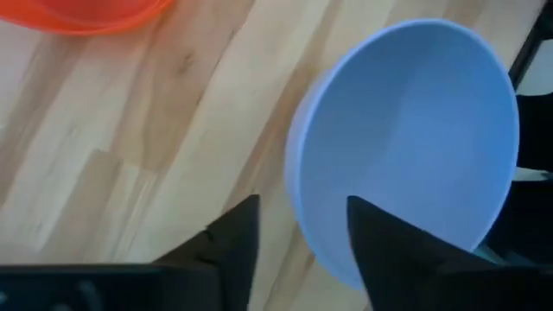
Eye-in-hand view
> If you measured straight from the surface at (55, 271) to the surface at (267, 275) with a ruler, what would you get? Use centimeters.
Around 20.5 centimeters, point to point.
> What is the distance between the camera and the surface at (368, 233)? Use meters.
The surface at (368, 233) sits about 0.085 meters away.
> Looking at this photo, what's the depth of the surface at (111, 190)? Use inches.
Depth: 6.8 inches.
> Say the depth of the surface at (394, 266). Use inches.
The depth is 2.8 inches.
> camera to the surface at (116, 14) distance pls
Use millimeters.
Somewhere near 152 millimeters.
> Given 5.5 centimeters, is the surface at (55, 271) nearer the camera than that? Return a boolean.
True
